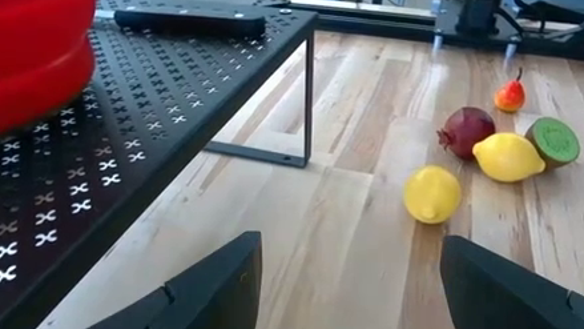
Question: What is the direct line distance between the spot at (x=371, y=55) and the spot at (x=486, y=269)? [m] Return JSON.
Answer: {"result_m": 0.580}

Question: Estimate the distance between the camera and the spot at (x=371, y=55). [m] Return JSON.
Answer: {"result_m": 0.628}

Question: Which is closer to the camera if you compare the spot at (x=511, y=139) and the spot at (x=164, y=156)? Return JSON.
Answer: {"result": "spot at (x=164, y=156)"}

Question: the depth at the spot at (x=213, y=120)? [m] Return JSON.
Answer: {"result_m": 0.208}

